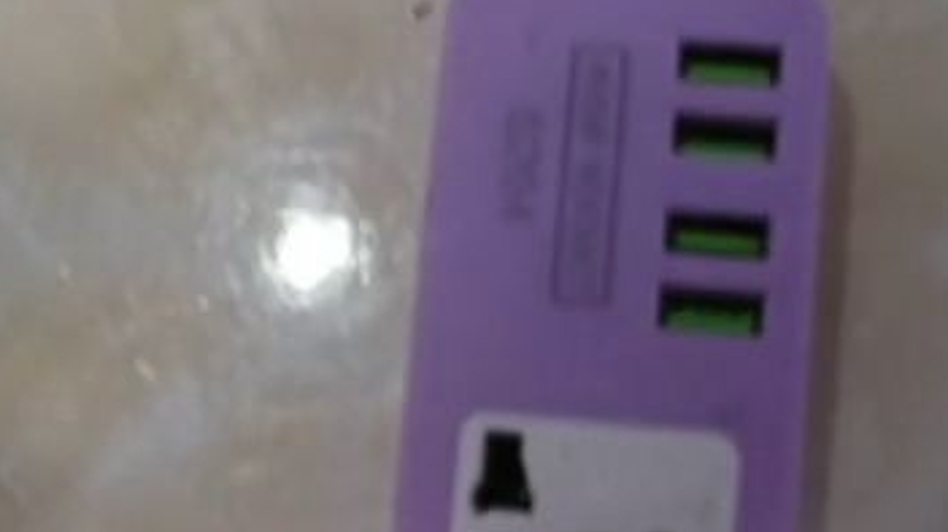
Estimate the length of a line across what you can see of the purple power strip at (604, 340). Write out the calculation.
Real size ≈ 4.8 cm
Edges: (417, 322), (809, 361)
Size in the image = √((809 − 417)² + (361 − 322)²) = 394 px
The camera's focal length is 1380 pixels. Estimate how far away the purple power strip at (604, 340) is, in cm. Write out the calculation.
Depth = focal length × real size ÷ size in the image = 1380 × 4.8 ÷ 394 = 16.8 cm
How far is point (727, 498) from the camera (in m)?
0.162
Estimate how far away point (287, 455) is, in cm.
20.0
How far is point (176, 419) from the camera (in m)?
0.202
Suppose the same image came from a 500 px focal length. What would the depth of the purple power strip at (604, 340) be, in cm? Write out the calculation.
Depth = focal length × real size ÷ size in the image = 500 × 4.8 ÷ 394 = 6.1 cm
